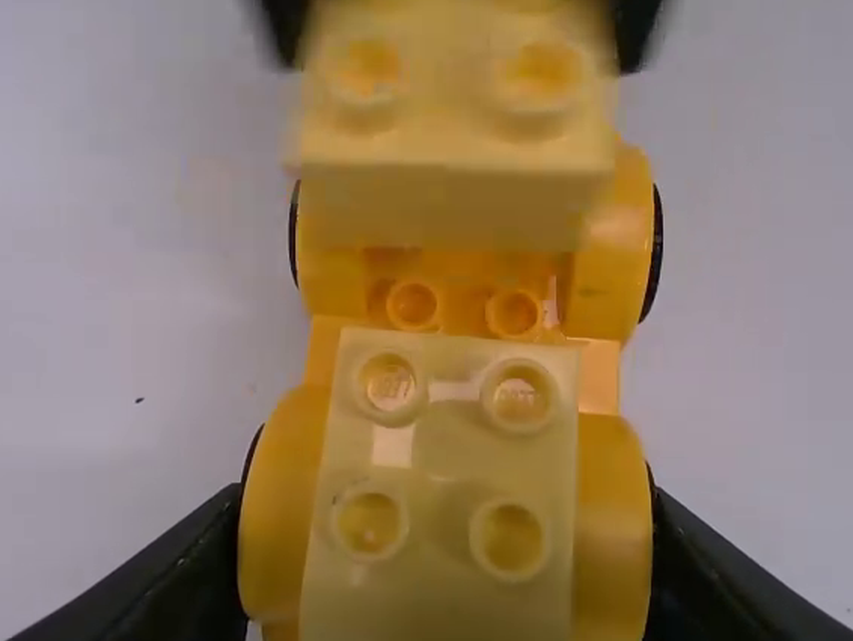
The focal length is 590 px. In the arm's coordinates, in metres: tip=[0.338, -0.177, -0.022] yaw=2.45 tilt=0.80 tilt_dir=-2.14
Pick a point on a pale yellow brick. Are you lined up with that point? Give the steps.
Pale yellow brick: pixel (452, 489)
Going straight down, the gripper lands at: (437, 519)
Gap right in the image ≈ 0.006 m
Gap up in the image ≈ 0.004 m
Image right, in the arm's axes = (cos(yaw), sin(yaw)) = (cos(2.45), sin(2.45)) = (-0.770, 0.638)
Image up, in the arm's axes = (-sin(yaw), cos(yaw)) = (-0.638, -0.770)
Move = gap right × image right + gap up × image up = 0.006 × (-0.770, 0.638) + 0.004 × (-0.638, -0.770) = (-0.007, 0.001) m
New position = tip + move = (0.338, -0.177) + (-0.007, 0.001) = (0.331, -0.176) m
Length of the move = √((-0.007)² + 0.001²) = 0.007 m
Lined up (within 0.02 m)? 0.007 < 0.02, so yes
